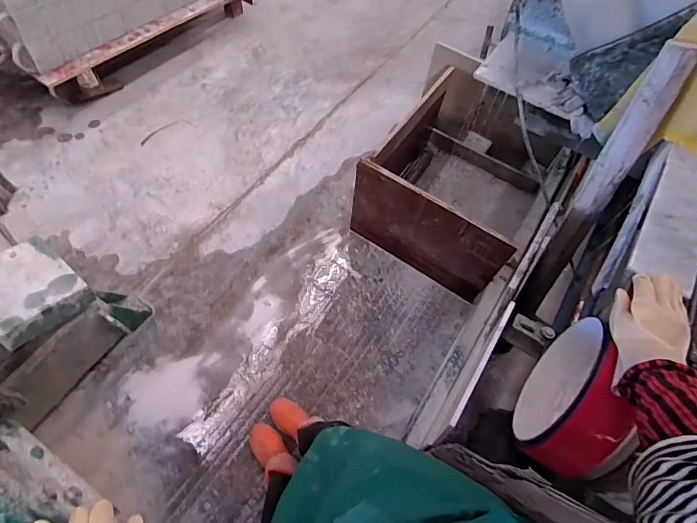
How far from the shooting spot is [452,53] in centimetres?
163.3

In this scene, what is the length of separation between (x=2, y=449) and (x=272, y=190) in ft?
3.904

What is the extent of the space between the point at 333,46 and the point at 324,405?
196.2 centimetres

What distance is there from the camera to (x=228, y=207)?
1576 millimetres

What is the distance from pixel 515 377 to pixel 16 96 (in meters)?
2.531

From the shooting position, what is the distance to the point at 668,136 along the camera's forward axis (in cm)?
83.8

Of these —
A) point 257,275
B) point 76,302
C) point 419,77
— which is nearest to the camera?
point 76,302

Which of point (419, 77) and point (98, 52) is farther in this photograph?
point (419, 77)

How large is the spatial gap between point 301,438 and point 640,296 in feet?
2.653

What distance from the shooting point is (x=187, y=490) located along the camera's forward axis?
43.40 inches

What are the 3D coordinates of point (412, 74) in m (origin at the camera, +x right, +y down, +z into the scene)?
(0.344, -1.012, 2.065)

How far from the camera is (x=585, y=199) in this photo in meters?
0.940

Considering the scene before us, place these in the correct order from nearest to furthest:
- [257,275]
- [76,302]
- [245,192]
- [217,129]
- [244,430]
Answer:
[76,302]
[244,430]
[257,275]
[245,192]
[217,129]

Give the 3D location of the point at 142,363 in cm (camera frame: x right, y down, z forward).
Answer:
(-67.9, 33.8, 126.2)

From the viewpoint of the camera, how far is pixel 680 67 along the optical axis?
74.0 centimetres

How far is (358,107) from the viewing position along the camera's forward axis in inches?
76.97

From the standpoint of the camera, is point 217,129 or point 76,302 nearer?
point 76,302

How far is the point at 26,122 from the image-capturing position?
70.12 inches

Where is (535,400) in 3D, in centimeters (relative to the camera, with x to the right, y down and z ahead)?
(39.4, 29.1, 80.5)

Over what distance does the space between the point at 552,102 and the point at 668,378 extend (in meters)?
0.768

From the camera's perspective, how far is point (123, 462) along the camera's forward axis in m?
1.123

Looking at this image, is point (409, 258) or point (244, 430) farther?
point (409, 258)

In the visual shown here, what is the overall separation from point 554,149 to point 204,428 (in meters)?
1.702
